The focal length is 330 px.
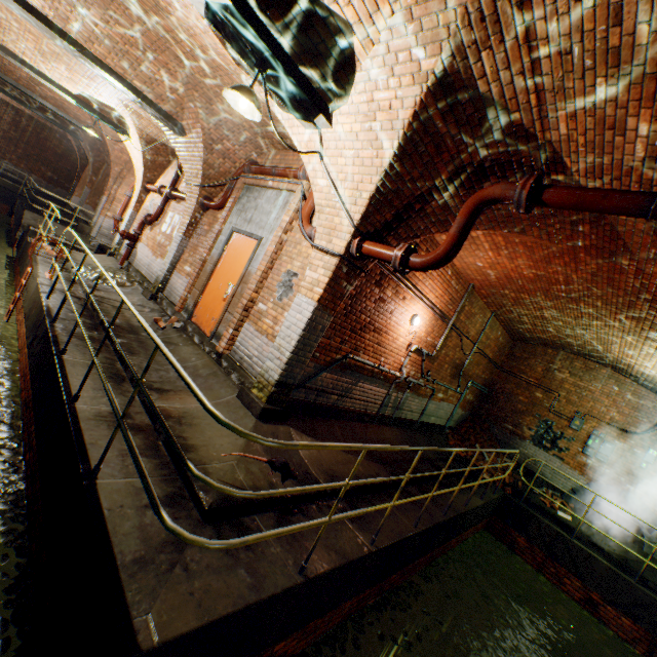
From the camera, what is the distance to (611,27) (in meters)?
2.20

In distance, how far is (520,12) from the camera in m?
2.36

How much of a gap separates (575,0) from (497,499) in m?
9.90

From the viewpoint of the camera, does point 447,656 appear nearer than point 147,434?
No

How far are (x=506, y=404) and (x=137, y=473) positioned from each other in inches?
476

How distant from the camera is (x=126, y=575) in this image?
7.27ft

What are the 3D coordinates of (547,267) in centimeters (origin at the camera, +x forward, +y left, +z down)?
(595, -397, -111)

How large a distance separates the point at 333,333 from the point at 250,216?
3.16 meters

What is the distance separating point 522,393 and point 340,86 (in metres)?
11.6

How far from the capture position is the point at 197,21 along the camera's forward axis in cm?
402

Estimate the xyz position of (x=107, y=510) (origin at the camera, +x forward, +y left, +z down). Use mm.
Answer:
(2605, 1755, 1445)

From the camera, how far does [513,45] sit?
2580 mm

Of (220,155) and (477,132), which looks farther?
(220,155)

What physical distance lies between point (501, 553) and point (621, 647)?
102 inches

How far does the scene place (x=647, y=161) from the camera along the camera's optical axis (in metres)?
2.96

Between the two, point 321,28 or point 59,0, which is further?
point 59,0

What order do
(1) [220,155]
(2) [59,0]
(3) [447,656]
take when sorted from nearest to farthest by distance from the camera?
1. (2) [59,0]
2. (1) [220,155]
3. (3) [447,656]

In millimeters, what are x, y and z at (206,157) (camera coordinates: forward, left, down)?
(7387, 2735, -3843)

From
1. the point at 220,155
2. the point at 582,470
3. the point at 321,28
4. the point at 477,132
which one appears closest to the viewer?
the point at 321,28

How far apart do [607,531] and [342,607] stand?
9.49 meters

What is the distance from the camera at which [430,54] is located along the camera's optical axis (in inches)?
111

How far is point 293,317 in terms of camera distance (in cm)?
490

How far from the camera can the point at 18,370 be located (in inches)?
228
